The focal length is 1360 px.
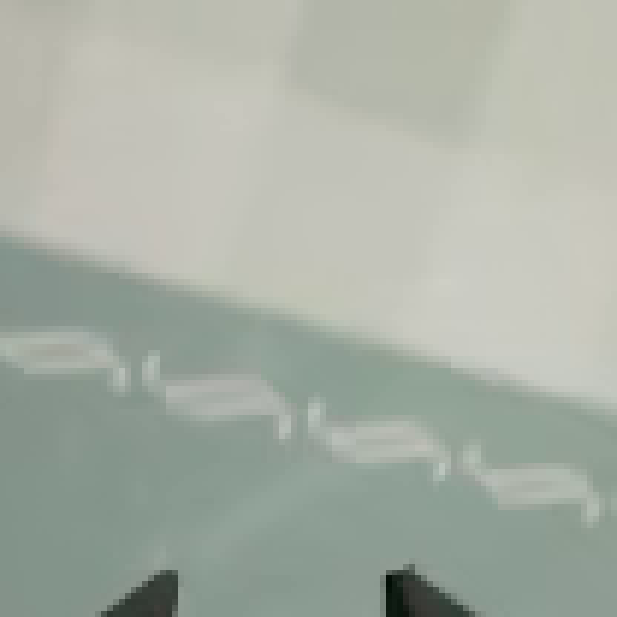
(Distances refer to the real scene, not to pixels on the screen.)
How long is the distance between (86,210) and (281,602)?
0.098m

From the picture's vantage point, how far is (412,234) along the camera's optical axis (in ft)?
0.948

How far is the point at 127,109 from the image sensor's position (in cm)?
27.4

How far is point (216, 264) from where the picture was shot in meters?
0.285

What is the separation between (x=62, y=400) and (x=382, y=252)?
0.245 ft

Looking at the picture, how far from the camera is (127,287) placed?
0.282 m

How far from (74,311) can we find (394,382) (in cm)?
7.1

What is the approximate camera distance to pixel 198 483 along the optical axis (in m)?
0.294

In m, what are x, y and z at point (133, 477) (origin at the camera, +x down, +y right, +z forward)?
(0.037, -0.038, 0.291)

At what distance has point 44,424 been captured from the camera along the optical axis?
28.6cm

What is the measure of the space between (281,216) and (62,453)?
0.069m

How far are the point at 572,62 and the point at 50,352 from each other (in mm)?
124

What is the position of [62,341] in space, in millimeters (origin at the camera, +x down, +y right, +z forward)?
(7, -51, 282)

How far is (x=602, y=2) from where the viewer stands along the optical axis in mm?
282

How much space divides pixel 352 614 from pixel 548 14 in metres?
0.137

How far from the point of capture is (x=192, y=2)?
27.0 cm

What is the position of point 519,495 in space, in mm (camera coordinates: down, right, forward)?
(42, 47, 306)

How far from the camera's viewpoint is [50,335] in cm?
28.2
